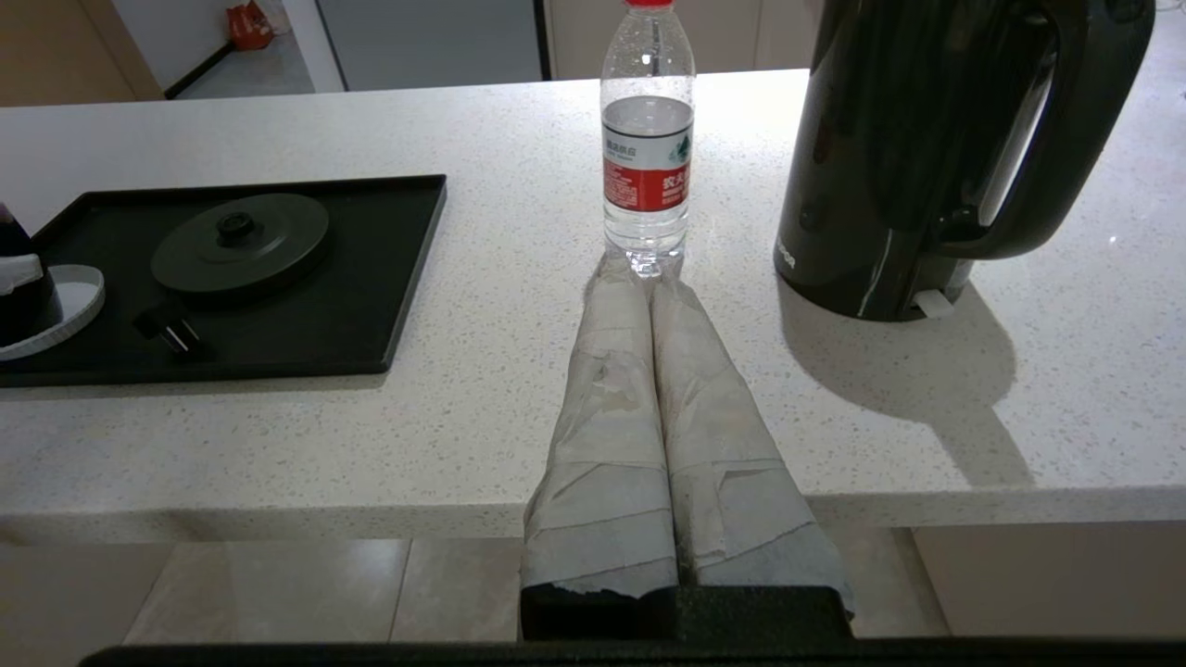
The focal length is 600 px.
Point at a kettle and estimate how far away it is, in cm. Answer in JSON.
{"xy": [969, 89], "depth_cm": 29.3}
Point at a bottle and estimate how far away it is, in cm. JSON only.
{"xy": [649, 70], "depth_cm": 35.5}
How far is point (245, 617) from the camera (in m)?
1.158
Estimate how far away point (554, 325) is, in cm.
41.9
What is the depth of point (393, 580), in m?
1.187
